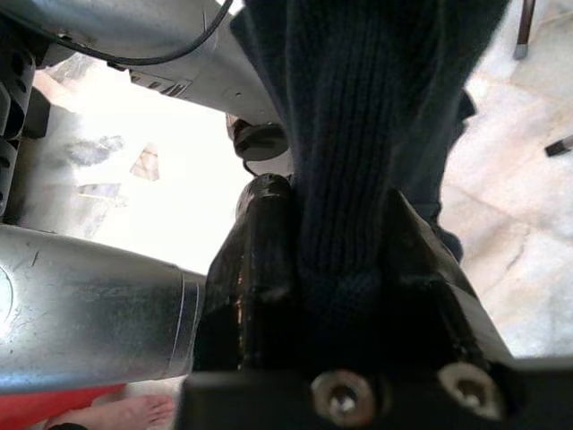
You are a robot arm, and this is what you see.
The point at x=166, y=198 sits 38 inches from the camera.
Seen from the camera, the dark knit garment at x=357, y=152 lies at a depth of 2 inches.
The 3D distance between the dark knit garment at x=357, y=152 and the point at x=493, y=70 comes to 37 inches.
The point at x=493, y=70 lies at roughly 32 inches from the camera.
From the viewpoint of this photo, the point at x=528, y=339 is 26 inches away.
